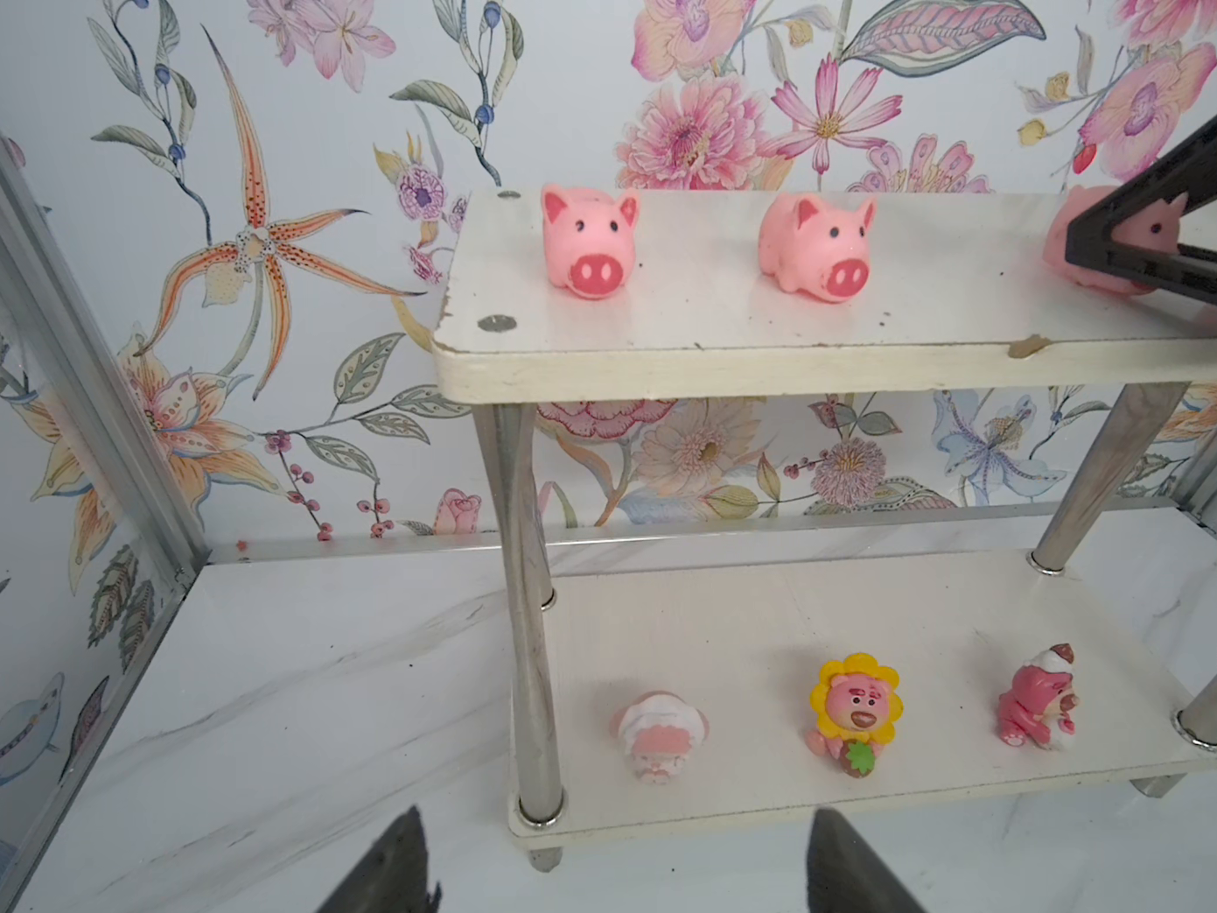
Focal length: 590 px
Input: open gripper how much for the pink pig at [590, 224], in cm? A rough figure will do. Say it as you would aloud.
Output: three centimetres
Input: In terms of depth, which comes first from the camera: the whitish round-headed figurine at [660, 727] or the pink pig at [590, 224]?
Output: the pink pig
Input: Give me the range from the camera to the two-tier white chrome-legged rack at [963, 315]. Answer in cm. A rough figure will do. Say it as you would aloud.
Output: twenty centimetres
